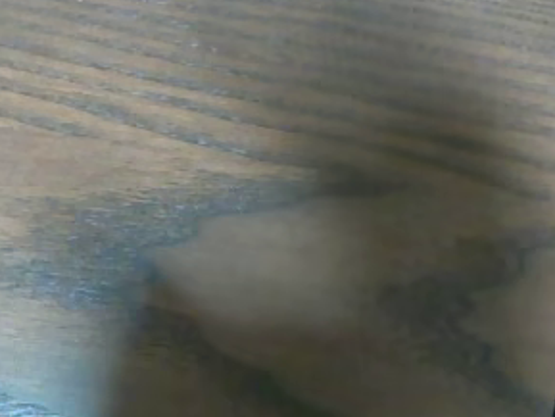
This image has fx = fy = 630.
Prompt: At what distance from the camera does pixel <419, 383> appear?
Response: Its depth is about 16.5 cm.

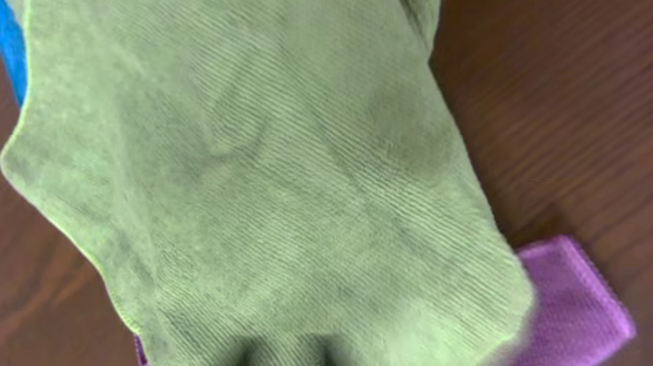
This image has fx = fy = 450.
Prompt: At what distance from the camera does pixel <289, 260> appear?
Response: Its depth is about 19.5 cm.

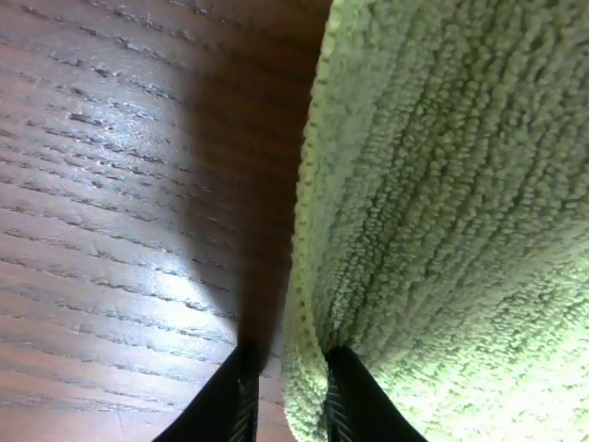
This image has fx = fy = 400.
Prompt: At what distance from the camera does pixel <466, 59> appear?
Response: Its depth is about 6.3 cm.

